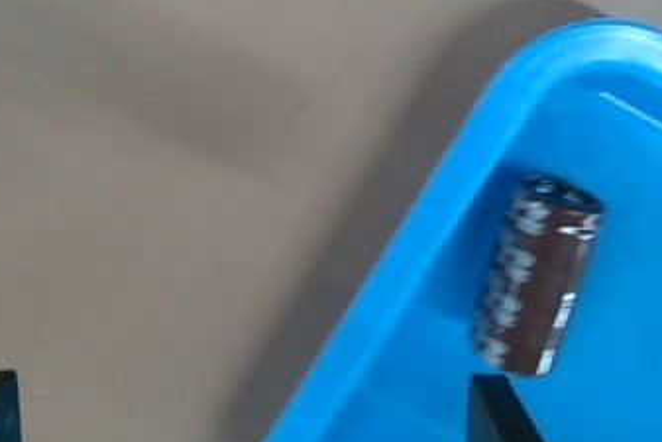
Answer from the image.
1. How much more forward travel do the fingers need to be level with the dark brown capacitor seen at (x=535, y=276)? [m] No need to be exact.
0.08 m forward.
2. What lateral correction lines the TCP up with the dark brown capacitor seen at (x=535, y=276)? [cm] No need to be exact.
It's 9 cm right.
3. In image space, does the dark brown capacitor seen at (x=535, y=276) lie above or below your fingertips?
In the shot, the dark brown capacitor seen at (x=535, y=276) is above the fingertips.
